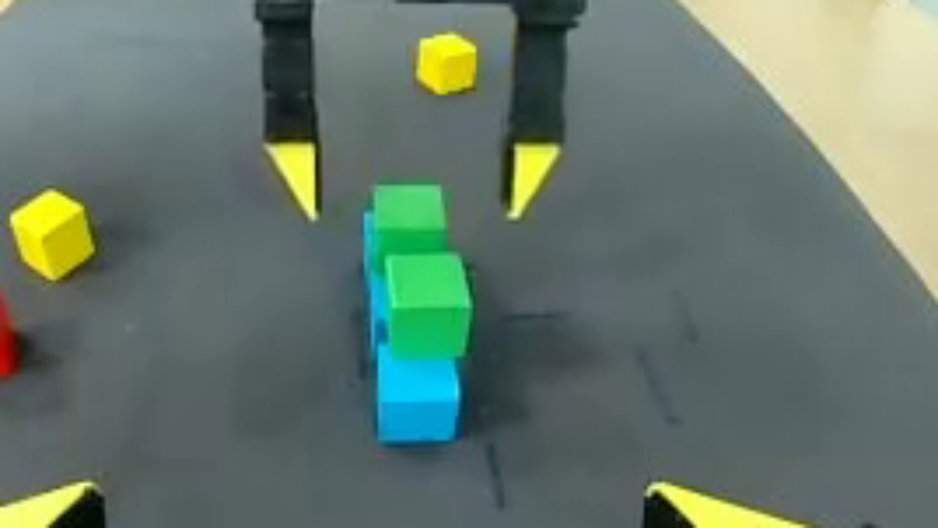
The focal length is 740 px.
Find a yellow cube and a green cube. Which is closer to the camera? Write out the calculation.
Yellow cube: at (47, 225), depth: about 34.5 cm
Green cube: at (428, 288), depth: about 27.9 cm
Compare the depths: 27.9 < 34.5
Closer to the camera: green cube
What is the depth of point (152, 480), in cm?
27.1
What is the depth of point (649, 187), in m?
0.440
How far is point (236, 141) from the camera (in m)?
0.462
